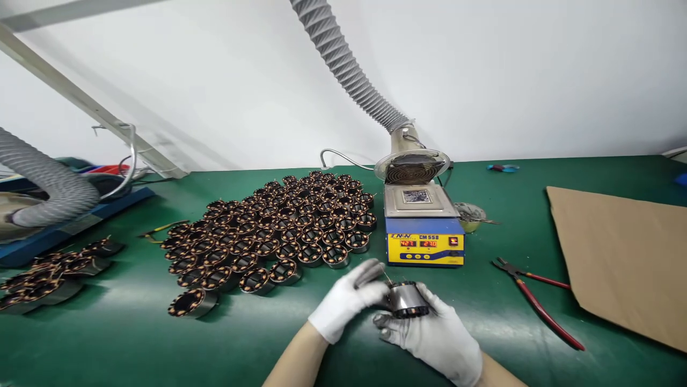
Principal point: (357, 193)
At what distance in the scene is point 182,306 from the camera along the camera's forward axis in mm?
289

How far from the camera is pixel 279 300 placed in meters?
0.327

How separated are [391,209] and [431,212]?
0.080 meters

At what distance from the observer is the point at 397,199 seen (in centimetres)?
38.4

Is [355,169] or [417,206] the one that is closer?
[417,206]

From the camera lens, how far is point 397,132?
472 millimetres

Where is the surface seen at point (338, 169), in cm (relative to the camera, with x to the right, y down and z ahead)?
(-8.3, -14.4, 75.8)

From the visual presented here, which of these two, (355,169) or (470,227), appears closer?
(470,227)

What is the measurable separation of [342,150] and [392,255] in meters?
0.604

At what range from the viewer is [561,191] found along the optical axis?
0.486 meters

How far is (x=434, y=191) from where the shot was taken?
15.69 inches

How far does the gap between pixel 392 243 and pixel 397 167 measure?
8.43 inches

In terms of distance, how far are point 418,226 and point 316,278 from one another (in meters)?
0.259

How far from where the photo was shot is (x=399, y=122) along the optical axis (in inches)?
18.87

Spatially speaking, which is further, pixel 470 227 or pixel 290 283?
pixel 470 227

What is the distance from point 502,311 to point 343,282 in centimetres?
26.7

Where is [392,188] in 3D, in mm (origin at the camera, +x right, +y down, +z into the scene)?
(89, -19, 425)

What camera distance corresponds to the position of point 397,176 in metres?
0.417

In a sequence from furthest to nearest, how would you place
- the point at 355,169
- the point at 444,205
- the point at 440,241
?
the point at 355,169, the point at 444,205, the point at 440,241

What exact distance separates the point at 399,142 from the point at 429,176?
0.473 feet

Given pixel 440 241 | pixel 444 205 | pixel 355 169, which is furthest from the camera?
pixel 355 169

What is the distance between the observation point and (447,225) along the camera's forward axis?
0.324m

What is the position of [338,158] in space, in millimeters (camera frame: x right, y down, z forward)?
(-89, -220, 790)
